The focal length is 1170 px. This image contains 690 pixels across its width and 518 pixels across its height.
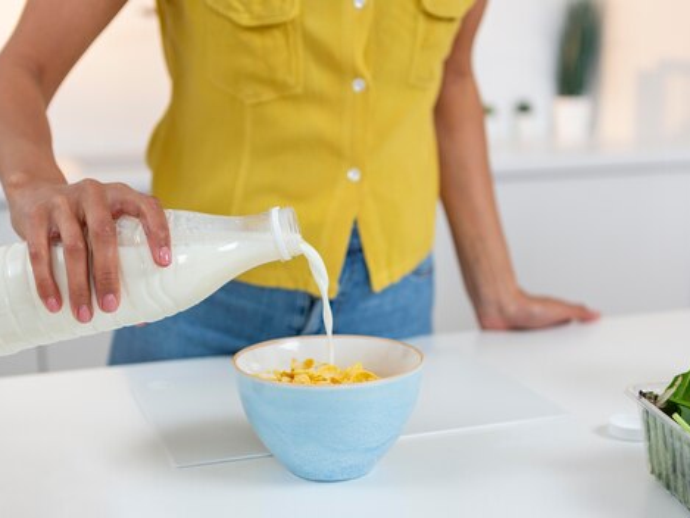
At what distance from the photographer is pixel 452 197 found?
150 cm

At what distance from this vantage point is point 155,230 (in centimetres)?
83

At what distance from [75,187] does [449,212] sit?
0.72 m

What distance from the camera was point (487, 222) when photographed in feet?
4.86

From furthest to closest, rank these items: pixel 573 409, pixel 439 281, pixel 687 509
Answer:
pixel 439 281
pixel 573 409
pixel 687 509

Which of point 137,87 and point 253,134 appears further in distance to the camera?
point 137,87

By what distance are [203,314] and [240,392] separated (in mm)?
433

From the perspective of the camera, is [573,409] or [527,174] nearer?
[573,409]

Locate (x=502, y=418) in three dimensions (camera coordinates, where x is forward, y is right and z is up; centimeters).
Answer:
(102, 14, -14)

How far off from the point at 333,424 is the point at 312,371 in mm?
79

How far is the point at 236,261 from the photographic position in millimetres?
856

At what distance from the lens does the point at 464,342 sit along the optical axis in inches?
51.0

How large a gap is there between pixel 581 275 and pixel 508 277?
4.37 feet

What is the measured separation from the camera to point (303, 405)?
84 centimetres

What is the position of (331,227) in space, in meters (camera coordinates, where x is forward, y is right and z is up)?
(1.33, -0.01, 0.04)

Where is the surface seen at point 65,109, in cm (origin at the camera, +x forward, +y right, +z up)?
(271, -65, 35)

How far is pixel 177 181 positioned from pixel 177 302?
530 millimetres

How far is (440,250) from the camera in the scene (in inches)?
99.5

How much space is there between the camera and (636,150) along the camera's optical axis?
2721mm

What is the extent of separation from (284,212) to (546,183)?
1.84 m

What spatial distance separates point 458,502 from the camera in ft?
2.77

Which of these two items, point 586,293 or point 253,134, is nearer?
point 253,134

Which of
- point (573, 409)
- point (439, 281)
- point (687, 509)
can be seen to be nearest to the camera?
point (687, 509)
